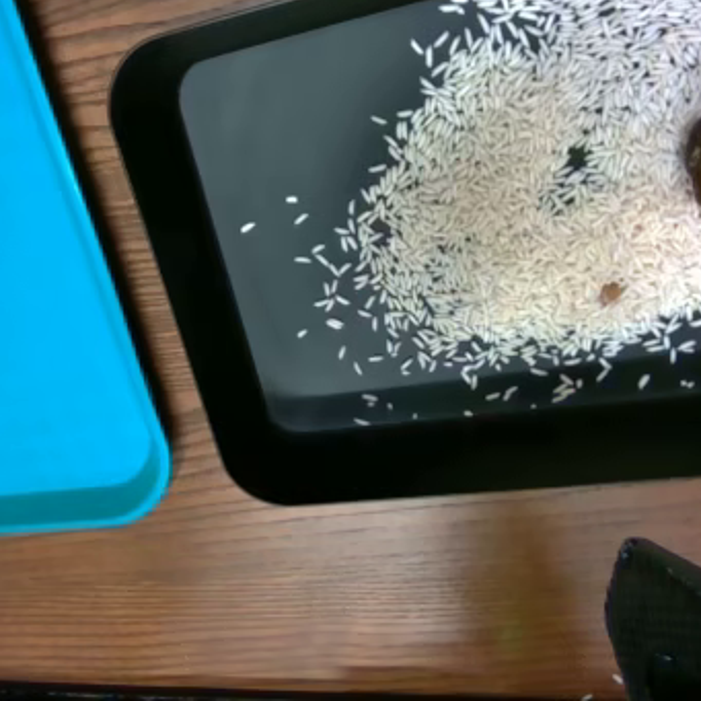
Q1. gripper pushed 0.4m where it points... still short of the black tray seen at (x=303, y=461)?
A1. No

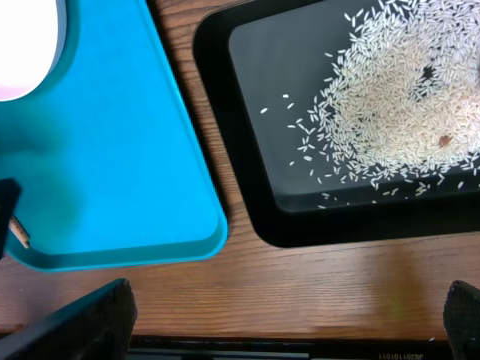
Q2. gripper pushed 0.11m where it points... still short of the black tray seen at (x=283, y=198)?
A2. Yes

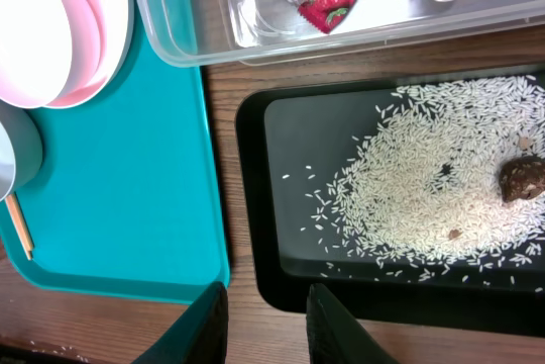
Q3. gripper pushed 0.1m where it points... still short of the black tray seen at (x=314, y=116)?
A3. Yes

